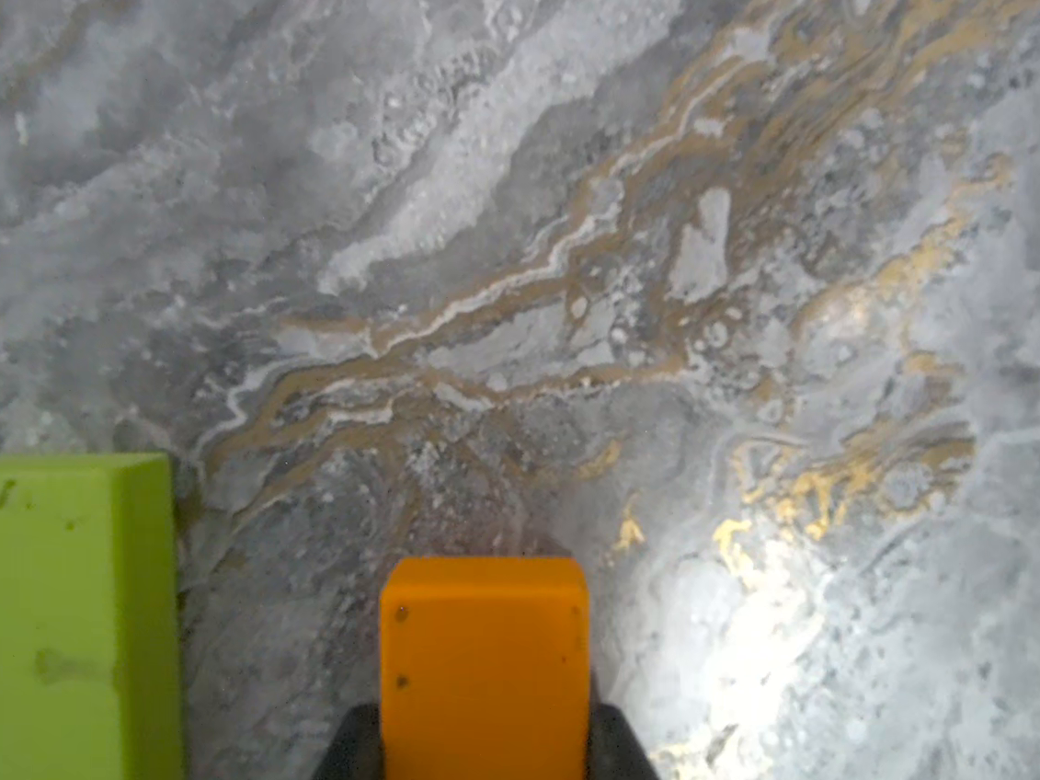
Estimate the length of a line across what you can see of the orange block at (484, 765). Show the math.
Physical size ≈ 2.6 cm
Opposite edges: (385, 765), (586, 766)
Size in pixels = sqrt((586 - 385)^2 + (766 - 765)^2) = 201 px
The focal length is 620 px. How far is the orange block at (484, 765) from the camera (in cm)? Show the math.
Distance = focal length * physical size / size in pixels = 620 * 2.6 / 201 = 8.0 cm
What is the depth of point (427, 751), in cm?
8.1
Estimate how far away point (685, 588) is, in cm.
9.4
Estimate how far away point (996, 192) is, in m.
0.088
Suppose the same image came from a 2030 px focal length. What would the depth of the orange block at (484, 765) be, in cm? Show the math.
Distance = focal length * physical size / size in pixels = 2030 * 2.6 / 201 = 26.3 cm
